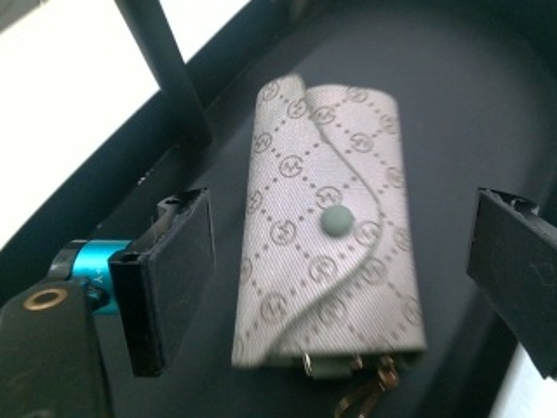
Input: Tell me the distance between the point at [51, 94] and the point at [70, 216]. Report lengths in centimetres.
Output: 9.4 cm.
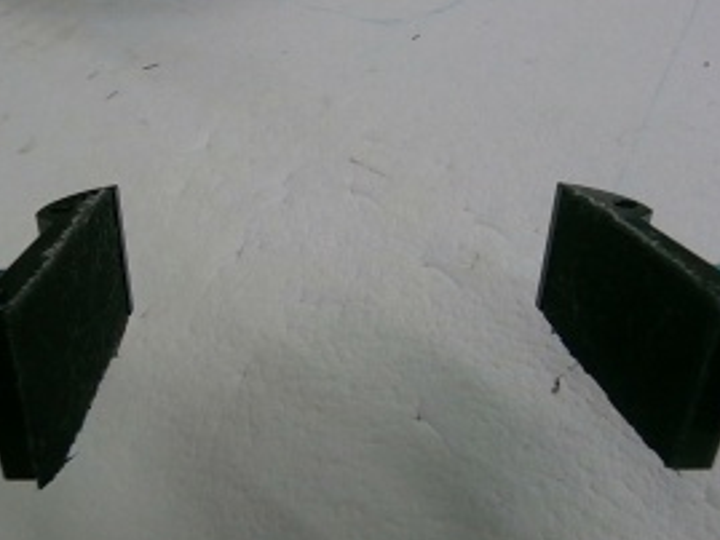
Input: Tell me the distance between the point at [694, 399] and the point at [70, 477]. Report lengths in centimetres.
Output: 10.5 cm.
